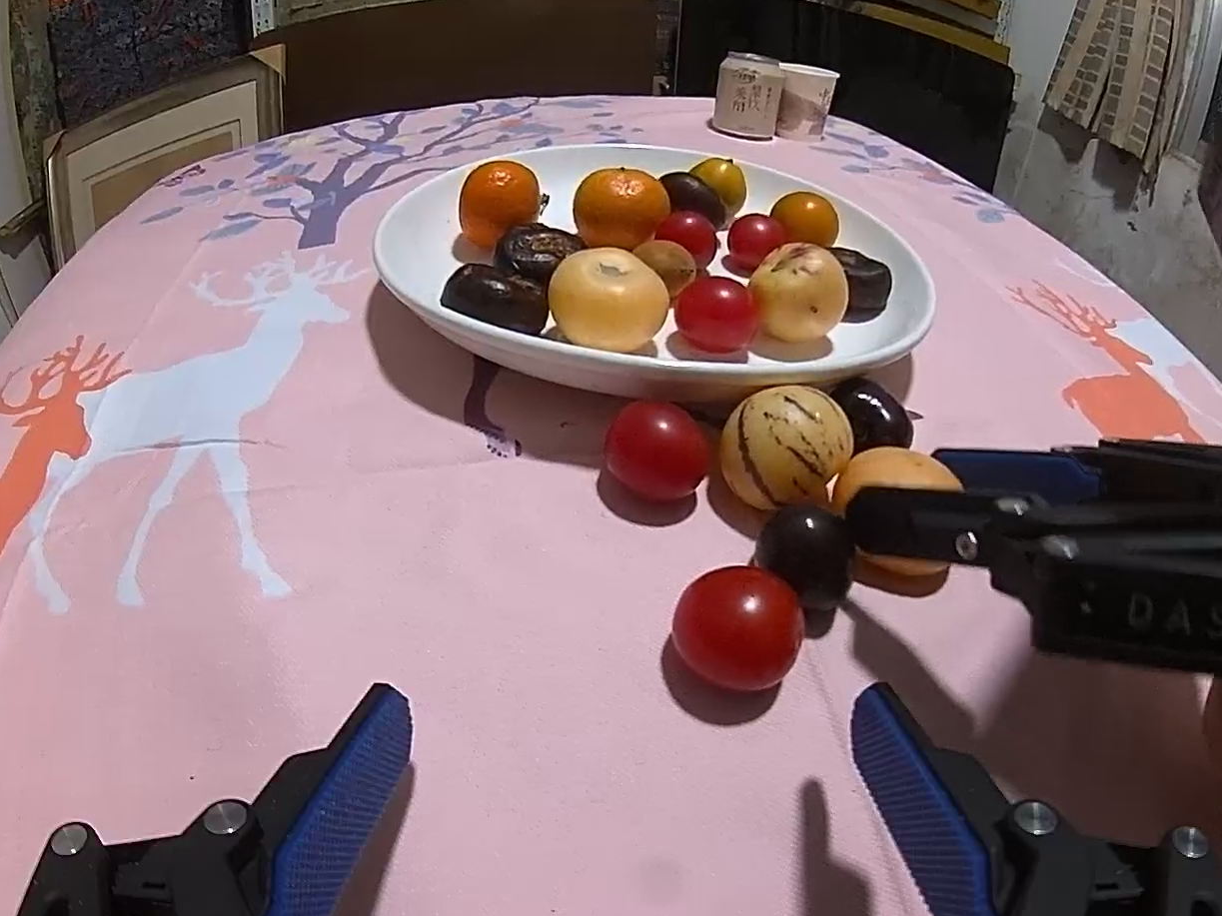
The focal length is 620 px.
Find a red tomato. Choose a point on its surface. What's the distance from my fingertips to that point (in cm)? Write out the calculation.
Where the fingertips would meet: at (628, 689), depth ~ 13.1 cm
Red tomato: at (735, 621), depth ~ 13.3 cm
Ahead = object depth - fingertip depth = 13.3 - 13.1 = 0.2 cm
Right of the fingertips ~ 2.4 cm
Down from the fingertips ~ -1.4 cm
Total distance = sqrt(ahead**2 + right**2 + down**2) = sqrt(0.2**2 + 2.4**2 + (-1.4)**2) = 2.8 cm
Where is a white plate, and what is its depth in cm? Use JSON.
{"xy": [419, 247], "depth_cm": 25.6}
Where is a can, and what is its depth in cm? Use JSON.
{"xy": [746, 80], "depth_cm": 47.8}
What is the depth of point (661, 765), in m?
0.134
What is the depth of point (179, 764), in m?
0.114
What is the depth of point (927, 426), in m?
0.229
